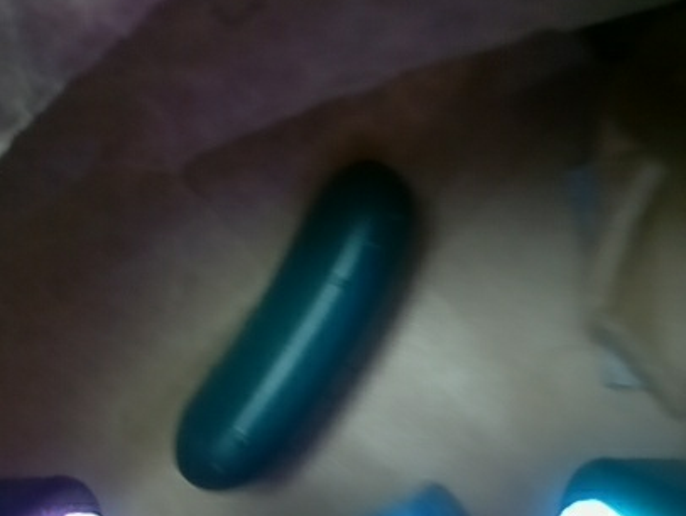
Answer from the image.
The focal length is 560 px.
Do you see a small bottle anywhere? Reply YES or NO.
NO

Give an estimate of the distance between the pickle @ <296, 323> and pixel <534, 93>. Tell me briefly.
About 0.073 m.

